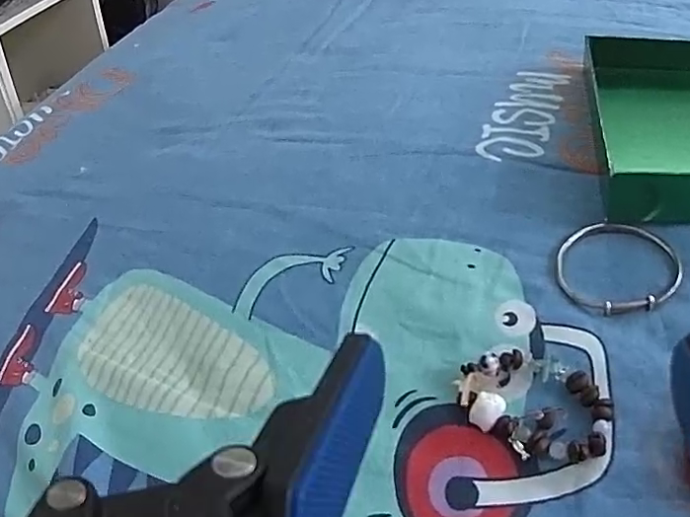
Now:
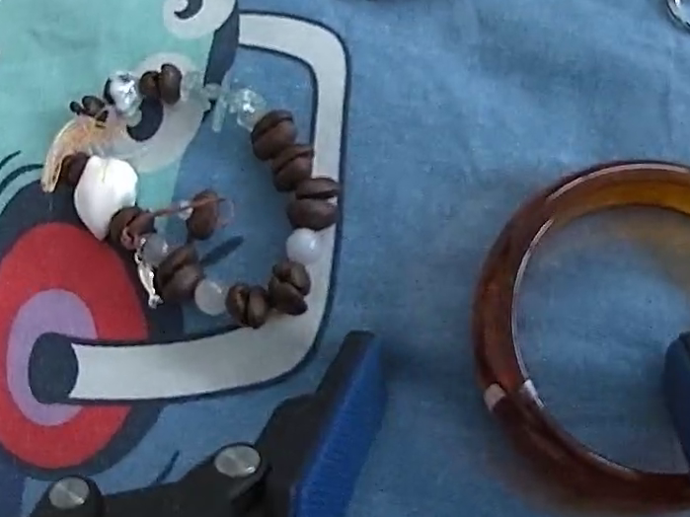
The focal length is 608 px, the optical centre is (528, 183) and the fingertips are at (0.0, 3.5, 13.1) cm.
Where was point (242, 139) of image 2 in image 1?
[559, 384]
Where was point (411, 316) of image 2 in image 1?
[651, 455]
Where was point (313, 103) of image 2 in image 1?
[591, 367]
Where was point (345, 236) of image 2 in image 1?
[616, 424]
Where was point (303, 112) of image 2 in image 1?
[588, 372]
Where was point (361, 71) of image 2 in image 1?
[611, 352]
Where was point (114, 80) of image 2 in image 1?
[486, 356]
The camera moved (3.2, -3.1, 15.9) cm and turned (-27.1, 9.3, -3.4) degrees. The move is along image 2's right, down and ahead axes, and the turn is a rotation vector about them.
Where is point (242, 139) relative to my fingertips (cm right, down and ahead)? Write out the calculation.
In image 1: (559, 384)
Lens distortion: too large to triangulate
Estimated depth ~ 12.9 cm
Right of the camera ~ -6.6 cm
Down from the camera ~ -1.0 cm
Offset = (right, down, depth) - fingertips = (-6.6, -1.0, 12.9) - (0.0, 3.5, 13.1) = (-6.6, -4.5, -0.2) cm
Would the fingertips close on that exact spot? no
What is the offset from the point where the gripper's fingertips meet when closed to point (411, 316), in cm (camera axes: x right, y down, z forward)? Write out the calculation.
In image 1: (651, 455)
Lens distortion: too large to triangulate
Estimated depth ~ 11.9 cm
Right of the camera = (x - centre x) * depth / focal length = (411 - 528) * 11.9 / 608 = -2.3 cm
Down from the camera = (y - centre y) * depth / focal length = (316 - 183) * 11.9 / 608 = 2.6 cm
Offset = (right, down, depth) - fingertips = (-2.3, 2.6, 11.9) - (0.0, 3.5, 13.1) = (-2.3, -0.9, -1.2) cm
Would the fingertips close on that exact spot? maybe
